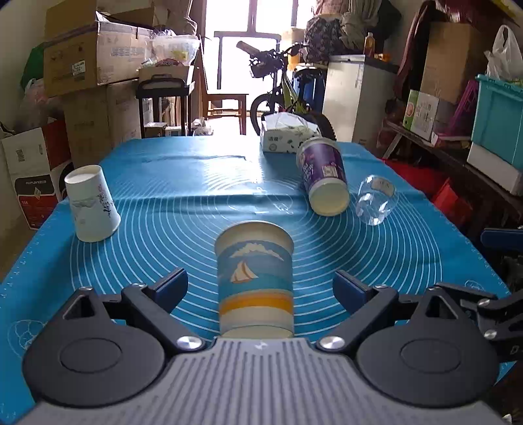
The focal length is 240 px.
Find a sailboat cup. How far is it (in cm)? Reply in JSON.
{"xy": [257, 278], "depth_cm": 15.3}
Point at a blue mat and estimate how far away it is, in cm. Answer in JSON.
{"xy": [376, 262], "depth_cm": 26.1}
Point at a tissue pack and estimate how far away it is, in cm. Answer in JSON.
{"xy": [288, 136], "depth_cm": 51.5}
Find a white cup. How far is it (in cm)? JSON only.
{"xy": [92, 208], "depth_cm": 23.4}
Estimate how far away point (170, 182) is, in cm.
38.5
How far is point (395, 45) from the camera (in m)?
1.391
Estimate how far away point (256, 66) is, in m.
1.365
